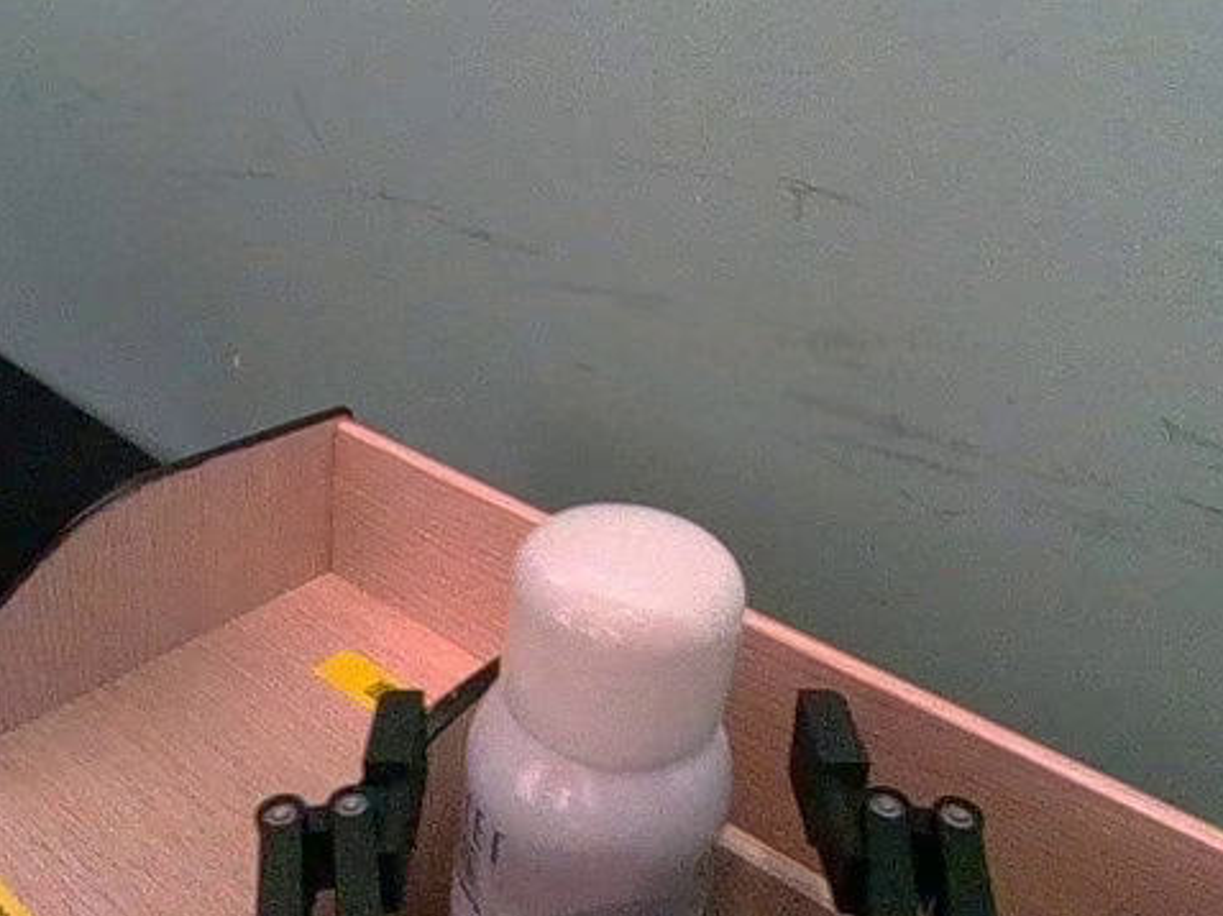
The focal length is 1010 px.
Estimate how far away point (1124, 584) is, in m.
0.259
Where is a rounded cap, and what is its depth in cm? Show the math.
Pixel: (630, 594)
Opposite edges: (606, 769), (639, 507)
Apparent size = sqrt((639 - 606)**2 + (769 - 507)**2) = 264 px
Actual size ~ 3.9 cm
Distance = focal length * actual size / apparent size = 1010 * 3.9 / 264 = 14.9 cm
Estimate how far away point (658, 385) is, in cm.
33.4
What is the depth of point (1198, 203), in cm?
22.7
